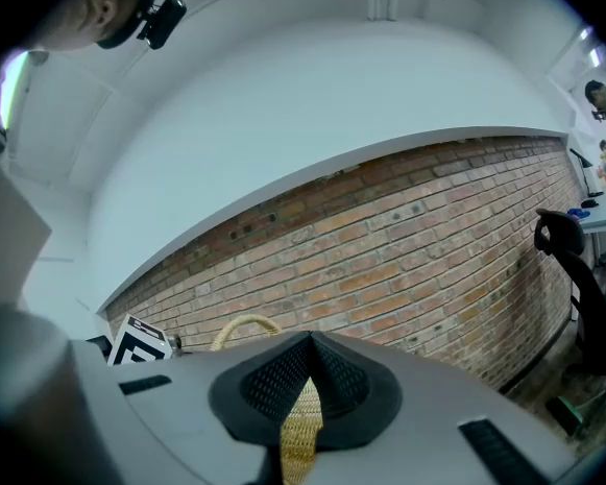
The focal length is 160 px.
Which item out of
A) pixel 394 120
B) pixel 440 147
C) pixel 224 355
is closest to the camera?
pixel 224 355

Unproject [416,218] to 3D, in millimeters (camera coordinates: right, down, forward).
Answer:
(422, -95, 508)

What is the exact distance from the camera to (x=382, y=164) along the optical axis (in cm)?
56.1

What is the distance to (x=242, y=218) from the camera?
2.193 ft

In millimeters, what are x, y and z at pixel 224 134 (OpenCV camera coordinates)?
(-339, -469, 583)

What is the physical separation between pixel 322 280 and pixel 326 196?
0.317 metres

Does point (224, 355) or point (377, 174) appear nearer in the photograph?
point (224, 355)

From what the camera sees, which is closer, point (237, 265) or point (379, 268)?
point (379, 268)

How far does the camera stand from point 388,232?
1.732 ft

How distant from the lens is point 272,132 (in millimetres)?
526

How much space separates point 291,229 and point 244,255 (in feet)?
0.743

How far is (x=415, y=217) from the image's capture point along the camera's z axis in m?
0.512

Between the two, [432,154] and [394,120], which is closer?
[394,120]

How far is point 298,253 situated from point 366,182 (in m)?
0.383

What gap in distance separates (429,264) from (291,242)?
526mm

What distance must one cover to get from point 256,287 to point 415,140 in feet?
2.756

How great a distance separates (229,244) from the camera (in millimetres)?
669

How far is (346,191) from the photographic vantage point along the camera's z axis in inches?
22.89

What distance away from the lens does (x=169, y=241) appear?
0.585 metres

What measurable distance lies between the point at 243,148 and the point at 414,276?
79.3 cm

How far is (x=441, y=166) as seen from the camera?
50.2 cm

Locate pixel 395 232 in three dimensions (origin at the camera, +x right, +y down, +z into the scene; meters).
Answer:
(0.336, -0.041, 0.521)

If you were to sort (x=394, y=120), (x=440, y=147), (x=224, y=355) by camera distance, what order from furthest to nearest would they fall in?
(x=440, y=147)
(x=394, y=120)
(x=224, y=355)
